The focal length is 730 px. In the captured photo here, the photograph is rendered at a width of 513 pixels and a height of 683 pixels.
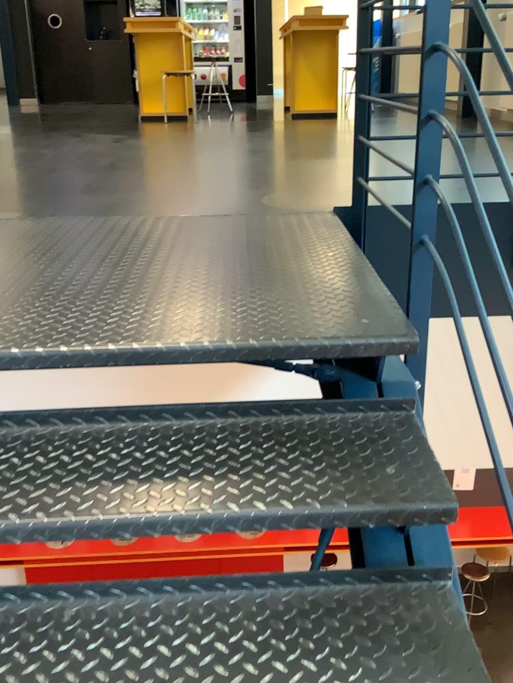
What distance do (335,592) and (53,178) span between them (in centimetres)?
273

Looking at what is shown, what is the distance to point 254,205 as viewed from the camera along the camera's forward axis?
9.06ft

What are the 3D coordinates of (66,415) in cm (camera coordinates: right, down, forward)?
(-38, 15, 148)

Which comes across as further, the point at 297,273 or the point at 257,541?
the point at 297,273

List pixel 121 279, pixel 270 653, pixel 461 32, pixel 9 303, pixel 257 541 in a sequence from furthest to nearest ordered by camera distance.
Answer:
1. pixel 121 279
2. pixel 9 303
3. pixel 461 32
4. pixel 257 541
5. pixel 270 653

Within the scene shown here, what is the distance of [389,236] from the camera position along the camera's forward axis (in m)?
2.69

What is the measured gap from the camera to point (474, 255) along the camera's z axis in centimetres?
211

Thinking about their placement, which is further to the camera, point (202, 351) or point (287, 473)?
point (202, 351)

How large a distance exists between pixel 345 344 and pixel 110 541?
1.85 feet

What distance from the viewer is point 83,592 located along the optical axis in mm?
1231

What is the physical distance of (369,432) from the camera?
1.40m

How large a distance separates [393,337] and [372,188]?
1.72 meters

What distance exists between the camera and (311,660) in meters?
1.10

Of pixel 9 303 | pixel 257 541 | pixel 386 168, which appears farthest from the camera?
pixel 386 168

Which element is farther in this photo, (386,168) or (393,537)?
(386,168)

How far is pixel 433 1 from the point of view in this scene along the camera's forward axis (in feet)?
4.58

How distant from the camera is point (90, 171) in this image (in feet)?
11.8

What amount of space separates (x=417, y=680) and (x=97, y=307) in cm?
99

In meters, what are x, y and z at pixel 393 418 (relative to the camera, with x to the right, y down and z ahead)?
(0.27, 0.15, 1.43)

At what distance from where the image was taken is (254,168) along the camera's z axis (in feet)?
12.0

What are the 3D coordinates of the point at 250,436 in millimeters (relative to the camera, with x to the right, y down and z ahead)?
(-11, 182, 1404)

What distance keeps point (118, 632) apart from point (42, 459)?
1.14ft

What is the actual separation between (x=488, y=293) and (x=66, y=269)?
131cm
